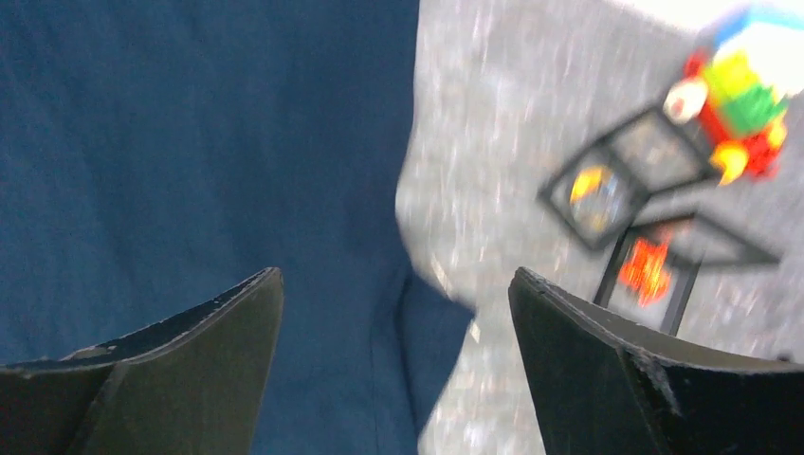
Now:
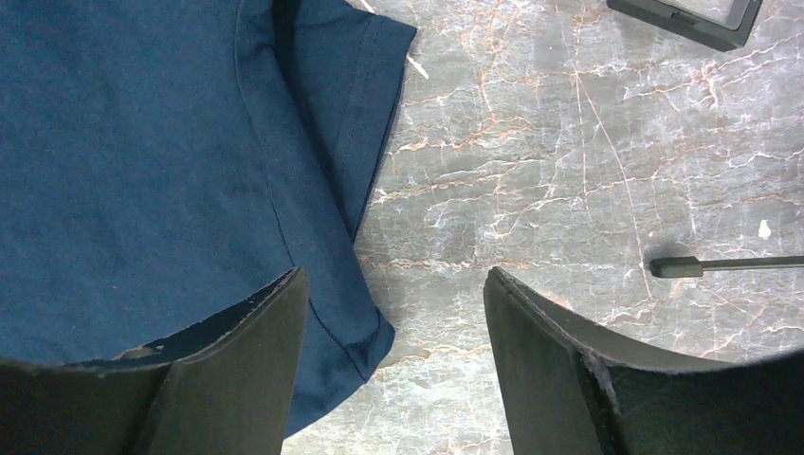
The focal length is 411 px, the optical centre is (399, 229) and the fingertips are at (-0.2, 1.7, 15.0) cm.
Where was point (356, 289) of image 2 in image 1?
out of view
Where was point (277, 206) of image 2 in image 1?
[380, 419]
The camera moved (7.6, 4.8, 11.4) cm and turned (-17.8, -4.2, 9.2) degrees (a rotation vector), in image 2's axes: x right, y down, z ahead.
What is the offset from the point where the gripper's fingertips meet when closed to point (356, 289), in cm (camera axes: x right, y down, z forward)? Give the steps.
Match in image 1: out of view, so can't triangulate
Depth by eye ≈ 19.0 cm
Right of the camera = (x − centre x) × depth ÷ focal length = (356 − 399) × 19.0 ÷ 411 = -2.0 cm
Down from the camera = (y − centre y) × depth ÷ focal length = (289 − 229) × 19.0 ÷ 411 = 2.8 cm
Offset = (right, down, depth) − fingertips = (-2.0, 2.8, 19.0) − (-0.2, 1.7, 15.0) = (-1.8, 1.1, 4.0) cm
Between the fingers? no
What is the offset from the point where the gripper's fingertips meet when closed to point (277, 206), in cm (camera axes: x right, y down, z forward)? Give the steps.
Match in image 1: (380, 419)
Lens distortion: small
Corrected for the turn = (380, 419) rotated by (17.8, 4.2, -9.2) degrees = (429, 278)
Parallax in x = 429 − 277 = 152 px
Pixels from centre = 429 − 399 = 30 px
Depth = (focal length × move right − pixels from centre × move ahead) ÷ parallax = (411 × 7.6 − 30 × 11.4) ÷ 152 = (3123.6 − 342) ÷ 152 = 2781.6 ÷ 152 = 18.3 cm
Right of the camera = (x − centre x) × depth ÷ focal length = (277 − 399) × 18.3 ÷ 411 = -5.4 cm
Down from the camera = (y − centre y) × depth ÷ focal length = (206 − 229) × 18.3 ÷ 411 = -1.0 cm
Offset = (right, down, depth) − fingertips = (-5.4, -1.0, 18.3) − (-0.2, 1.7, 15.0) = (-5.2, -2.7, 3.3) cm
Between the fingers? no
